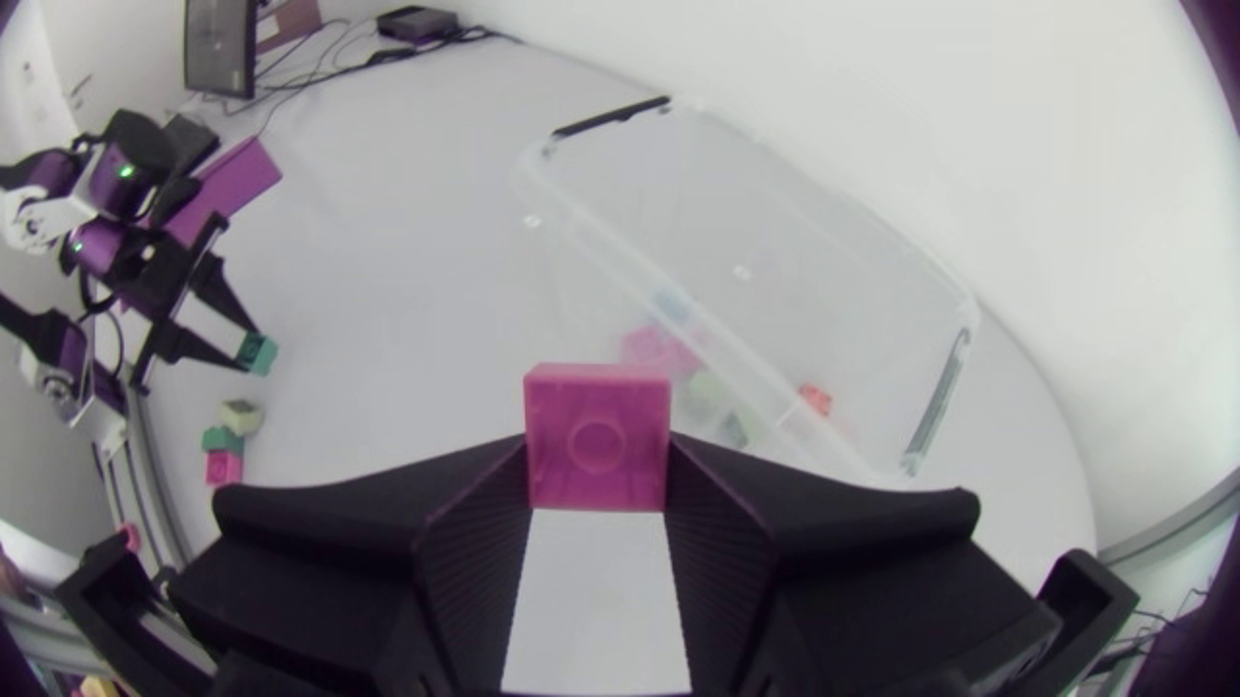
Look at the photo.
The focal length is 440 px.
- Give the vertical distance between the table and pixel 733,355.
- About 0.176 m.
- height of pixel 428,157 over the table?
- About 0.000 m.
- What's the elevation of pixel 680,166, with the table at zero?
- About 0.114 m.
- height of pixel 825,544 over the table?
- About 0.288 m.
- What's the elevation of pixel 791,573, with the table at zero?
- About 0.285 m.
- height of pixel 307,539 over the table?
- About 0.285 m.
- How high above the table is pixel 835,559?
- About 0.287 m.
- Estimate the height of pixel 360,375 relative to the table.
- About 0.000 m.
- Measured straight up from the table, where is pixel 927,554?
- About 0.286 m.
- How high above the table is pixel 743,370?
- About 0.173 m.
